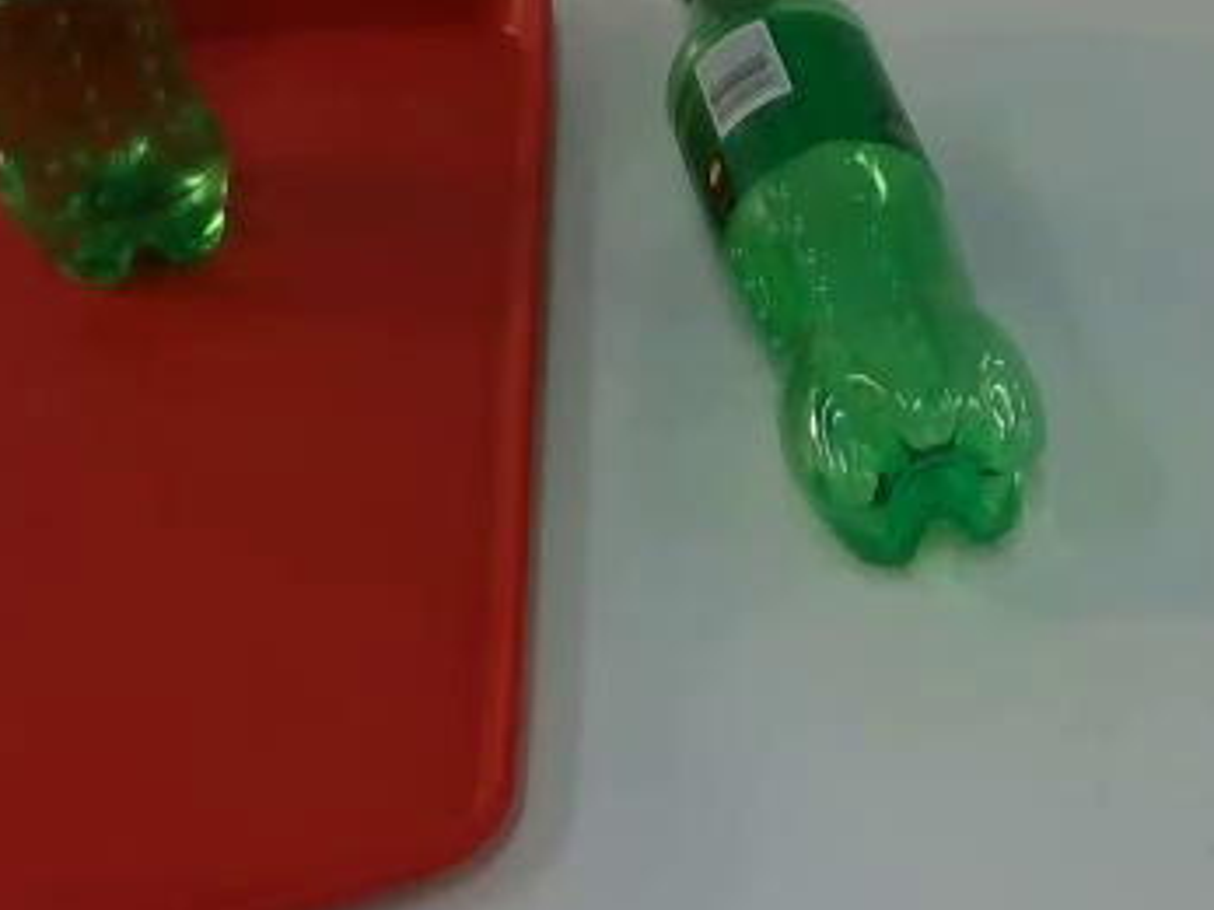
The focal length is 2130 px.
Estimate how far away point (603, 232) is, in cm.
60.5
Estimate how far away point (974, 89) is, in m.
0.643
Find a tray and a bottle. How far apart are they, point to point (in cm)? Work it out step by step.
Tray: at (169, 547), depth ≈ 52.9 cm
Bottle: at (907, 393), depth ≈ 48.7 cm
Difference in the image plane ≈ 18.5 cm
Depth difference = 52.9 − 48.7 = 4.2 cm
Straight-line distance = √(difference in the image plane² + depth difference²) = √(18.5² + 4.2²) = 19.0 cm
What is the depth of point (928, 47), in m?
0.657
